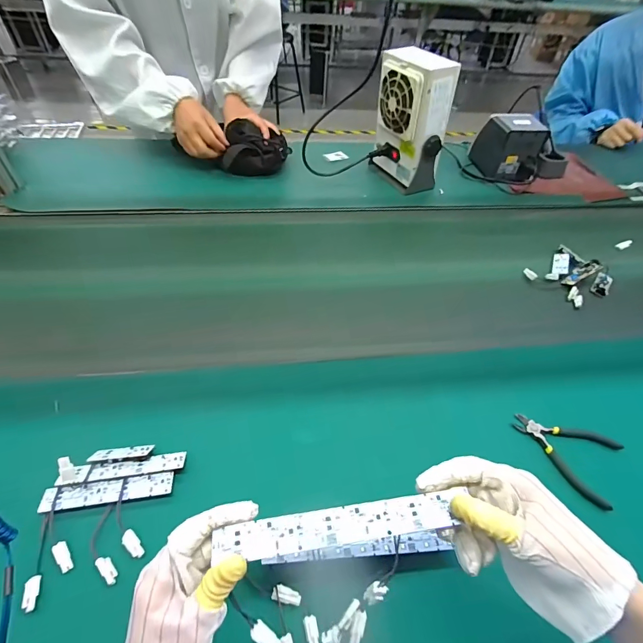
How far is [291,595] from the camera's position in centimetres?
34.4

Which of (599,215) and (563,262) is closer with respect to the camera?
(563,262)

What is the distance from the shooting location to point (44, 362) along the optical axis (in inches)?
27.14

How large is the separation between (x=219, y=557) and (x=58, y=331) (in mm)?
657

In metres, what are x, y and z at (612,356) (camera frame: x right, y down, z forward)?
(0.498, 0.059, 0.617)

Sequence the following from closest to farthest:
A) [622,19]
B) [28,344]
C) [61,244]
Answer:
[28,344]
[61,244]
[622,19]

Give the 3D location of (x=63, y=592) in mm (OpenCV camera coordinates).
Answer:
(-243, 255, 348)

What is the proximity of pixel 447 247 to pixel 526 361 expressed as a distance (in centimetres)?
32.4

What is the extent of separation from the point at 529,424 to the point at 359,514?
1.026ft

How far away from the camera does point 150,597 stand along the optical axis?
0.234m

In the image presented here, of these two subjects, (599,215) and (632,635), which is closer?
(632,635)

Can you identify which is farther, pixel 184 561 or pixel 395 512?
pixel 395 512

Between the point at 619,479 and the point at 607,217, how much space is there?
54.4cm

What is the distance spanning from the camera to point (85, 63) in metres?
0.787

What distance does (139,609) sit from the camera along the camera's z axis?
0.764ft

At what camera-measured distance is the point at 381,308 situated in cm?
101.6

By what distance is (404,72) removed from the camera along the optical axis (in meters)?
0.706

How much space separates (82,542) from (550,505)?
0.431 m

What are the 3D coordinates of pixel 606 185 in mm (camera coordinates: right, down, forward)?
(695, -331, 873)

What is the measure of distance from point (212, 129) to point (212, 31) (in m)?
0.308

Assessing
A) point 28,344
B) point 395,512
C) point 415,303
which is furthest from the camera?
point 415,303

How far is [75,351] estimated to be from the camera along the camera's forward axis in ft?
2.413

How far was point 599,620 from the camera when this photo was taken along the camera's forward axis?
0.768 ft
